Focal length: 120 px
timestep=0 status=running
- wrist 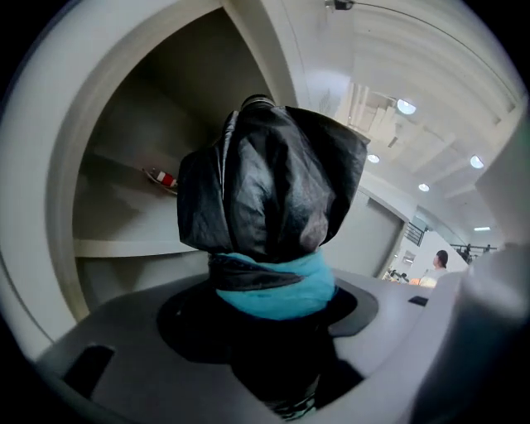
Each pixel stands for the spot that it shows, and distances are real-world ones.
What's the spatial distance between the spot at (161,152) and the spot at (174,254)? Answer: 0.346 metres.
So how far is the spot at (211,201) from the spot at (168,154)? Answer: 0.384 metres.
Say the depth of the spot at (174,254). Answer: 0.382 metres.
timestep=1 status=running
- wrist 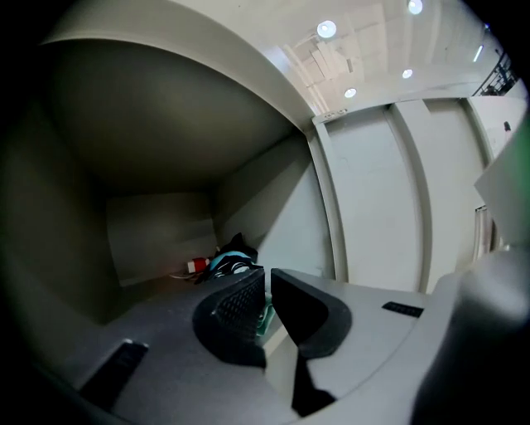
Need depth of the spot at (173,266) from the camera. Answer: 0.260 metres.
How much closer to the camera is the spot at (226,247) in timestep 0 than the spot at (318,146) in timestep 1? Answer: 0.052 metres.
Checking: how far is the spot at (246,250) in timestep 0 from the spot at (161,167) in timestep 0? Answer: 0.404 metres.
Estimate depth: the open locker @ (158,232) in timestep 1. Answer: 0.254 metres.
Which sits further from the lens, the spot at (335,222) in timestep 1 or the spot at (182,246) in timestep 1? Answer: The spot at (182,246) in timestep 1.
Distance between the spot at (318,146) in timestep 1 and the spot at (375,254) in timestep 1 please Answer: 0.146 metres.
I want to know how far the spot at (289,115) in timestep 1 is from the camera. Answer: 0.118 metres.
